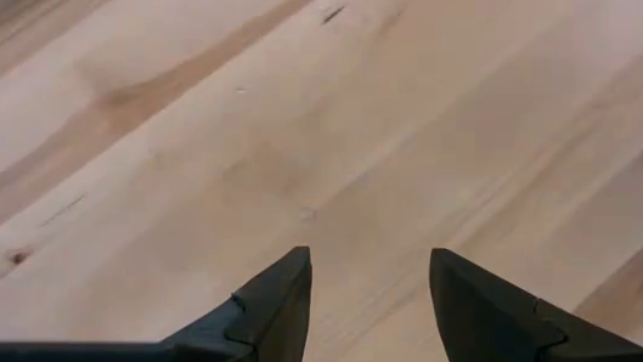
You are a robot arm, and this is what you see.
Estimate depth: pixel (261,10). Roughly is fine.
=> Depth: 8in.
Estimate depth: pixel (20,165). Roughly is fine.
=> Depth: 8in.
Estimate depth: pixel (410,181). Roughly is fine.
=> Depth: 8in.
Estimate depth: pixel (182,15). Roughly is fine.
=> Depth: 8in.
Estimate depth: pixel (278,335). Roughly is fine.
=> Depth: 3in.
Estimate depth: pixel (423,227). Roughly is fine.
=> Depth: 8in.
